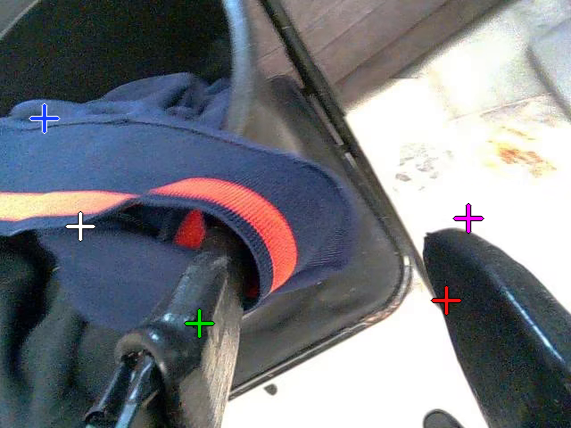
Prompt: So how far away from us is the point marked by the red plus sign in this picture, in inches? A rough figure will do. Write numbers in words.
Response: four inches

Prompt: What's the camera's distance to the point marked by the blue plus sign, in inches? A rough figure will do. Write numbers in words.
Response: eight inches

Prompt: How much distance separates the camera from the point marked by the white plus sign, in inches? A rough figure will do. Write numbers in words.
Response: five inches

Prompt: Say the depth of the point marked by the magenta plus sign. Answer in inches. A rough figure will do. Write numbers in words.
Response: twenty-seven inches

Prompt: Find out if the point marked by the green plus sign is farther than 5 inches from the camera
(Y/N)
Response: N

